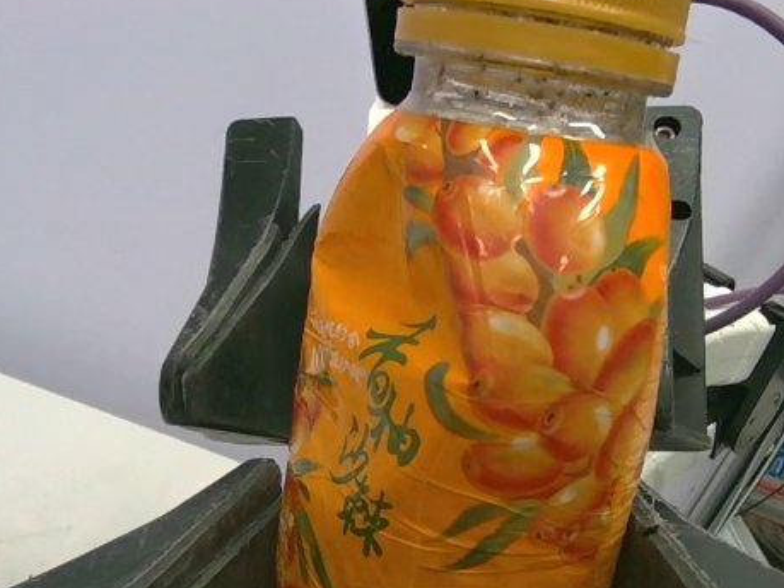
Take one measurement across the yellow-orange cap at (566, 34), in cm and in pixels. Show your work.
Actual span ≈ 3.6 cm
Endpoints: (397, 34), (684, 34)
Span in the image = 684 - 397 = 287 px
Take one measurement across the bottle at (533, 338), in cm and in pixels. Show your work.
Actual span ≈ 4.8 cm
Endpoints: (310, 308), (660, 355)
Span in the image = √((660 - 310)² + (355 - 308)²) = 353 px
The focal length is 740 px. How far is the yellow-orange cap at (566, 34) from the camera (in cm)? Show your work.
Depth = focal length × actual span / span in the image = 740 × 3.6 / 287 = 9.3 cm
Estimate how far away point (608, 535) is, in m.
0.11
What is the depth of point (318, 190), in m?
0.71
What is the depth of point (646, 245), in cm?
9.2
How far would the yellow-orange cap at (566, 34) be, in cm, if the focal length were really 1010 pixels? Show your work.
Depth = focal length × actual span / span in the image = 1010 × 3.6 / 287 = 12.7 cm
